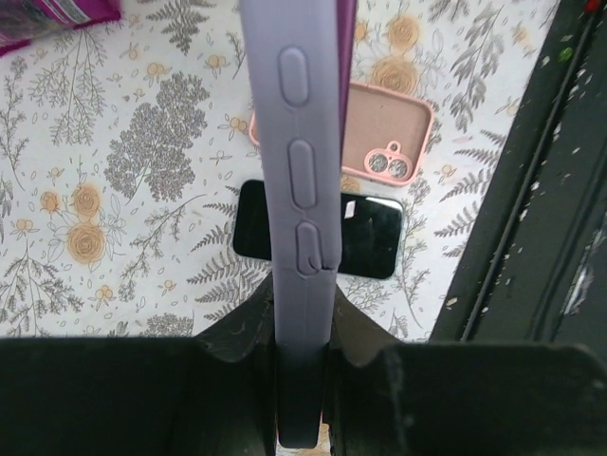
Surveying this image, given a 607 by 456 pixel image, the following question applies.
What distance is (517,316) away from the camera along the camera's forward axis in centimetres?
31.6

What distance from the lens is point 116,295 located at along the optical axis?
1.169ft

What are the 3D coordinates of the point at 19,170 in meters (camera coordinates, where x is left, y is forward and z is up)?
(0.284, 0.364, 0.061)

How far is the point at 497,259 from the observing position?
0.319 meters

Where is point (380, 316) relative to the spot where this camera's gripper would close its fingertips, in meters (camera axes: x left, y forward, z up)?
(-0.069, 0.180, -0.057)

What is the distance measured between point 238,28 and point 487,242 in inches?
11.60

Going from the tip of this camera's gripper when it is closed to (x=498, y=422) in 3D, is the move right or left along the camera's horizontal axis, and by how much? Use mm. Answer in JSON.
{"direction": "right", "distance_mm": 18}

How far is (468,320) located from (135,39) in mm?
401

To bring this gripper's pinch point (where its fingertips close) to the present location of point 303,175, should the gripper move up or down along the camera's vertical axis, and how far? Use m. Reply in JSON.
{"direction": "up", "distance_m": 0.028}

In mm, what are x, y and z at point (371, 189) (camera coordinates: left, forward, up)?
(-59, 327, 37)

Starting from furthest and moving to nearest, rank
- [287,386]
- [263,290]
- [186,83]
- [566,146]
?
[186,83] → [566,146] → [263,290] → [287,386]

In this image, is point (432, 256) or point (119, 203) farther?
point (119, 203)

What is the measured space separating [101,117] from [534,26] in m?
0.397

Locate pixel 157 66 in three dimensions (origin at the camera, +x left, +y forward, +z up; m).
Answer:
(0.138, 0.345, 0.156)

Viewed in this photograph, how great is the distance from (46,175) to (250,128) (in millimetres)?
212

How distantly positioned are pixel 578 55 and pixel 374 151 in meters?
0.189

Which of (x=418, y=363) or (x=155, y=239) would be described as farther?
(x=155, y=239)

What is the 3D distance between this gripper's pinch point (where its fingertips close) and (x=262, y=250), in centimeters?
18.5

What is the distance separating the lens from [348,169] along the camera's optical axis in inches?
12.56

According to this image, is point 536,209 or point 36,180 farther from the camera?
point 36,180

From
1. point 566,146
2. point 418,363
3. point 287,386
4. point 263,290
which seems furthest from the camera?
point 566,146

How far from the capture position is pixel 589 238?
307mm

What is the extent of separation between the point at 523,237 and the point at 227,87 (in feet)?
0.963

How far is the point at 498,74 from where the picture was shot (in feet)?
1.026

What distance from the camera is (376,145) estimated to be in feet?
1.058

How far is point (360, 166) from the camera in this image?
325mm

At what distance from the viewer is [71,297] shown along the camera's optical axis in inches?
14.24
